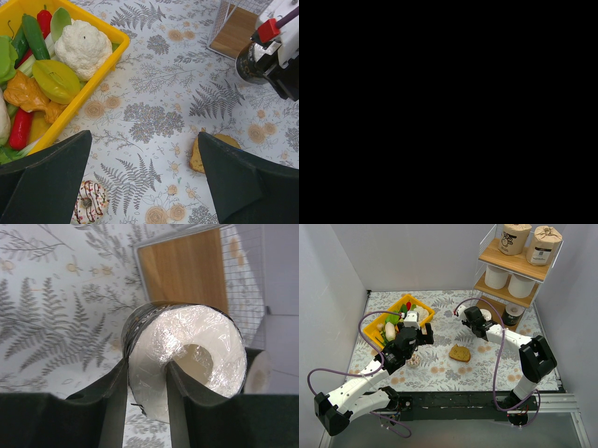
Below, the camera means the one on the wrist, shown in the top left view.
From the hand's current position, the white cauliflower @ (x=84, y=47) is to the left.
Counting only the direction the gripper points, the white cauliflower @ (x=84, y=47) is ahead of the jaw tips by 21 centimetres.
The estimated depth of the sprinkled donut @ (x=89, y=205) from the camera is 29 centimetres.
